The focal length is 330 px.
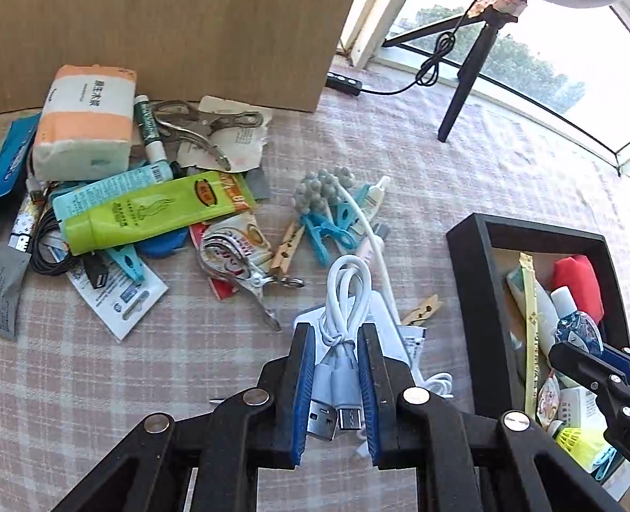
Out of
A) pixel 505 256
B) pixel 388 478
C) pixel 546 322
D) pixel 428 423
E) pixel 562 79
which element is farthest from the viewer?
pixel 562 79

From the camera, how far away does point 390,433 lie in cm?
6.7

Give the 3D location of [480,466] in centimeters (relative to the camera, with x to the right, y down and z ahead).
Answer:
(3.9, 5.2, 6.0)

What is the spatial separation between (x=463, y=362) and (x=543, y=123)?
1.774 feet

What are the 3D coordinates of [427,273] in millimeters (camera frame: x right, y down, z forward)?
(105, 17, 292)

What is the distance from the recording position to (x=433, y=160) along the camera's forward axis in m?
0.35

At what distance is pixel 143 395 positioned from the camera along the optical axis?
19.2 cm

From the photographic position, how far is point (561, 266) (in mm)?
300

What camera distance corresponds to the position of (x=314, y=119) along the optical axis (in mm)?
326

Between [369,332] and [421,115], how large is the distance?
36.3 cm

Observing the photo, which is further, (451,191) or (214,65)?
(451,191)

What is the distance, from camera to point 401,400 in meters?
0.07

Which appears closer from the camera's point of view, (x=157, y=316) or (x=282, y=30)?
(x=157, y=316)

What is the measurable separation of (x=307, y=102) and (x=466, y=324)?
27.3cm

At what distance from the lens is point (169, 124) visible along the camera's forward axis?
245 mm

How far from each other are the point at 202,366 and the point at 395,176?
0.839ft

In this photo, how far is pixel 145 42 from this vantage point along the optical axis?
0.22 metres

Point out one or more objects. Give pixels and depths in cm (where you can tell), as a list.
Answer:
- box (469, 291): 27.9 cm
- checked worktop (76, 366): 18.2 cm
- coiled white cable (345, 313)
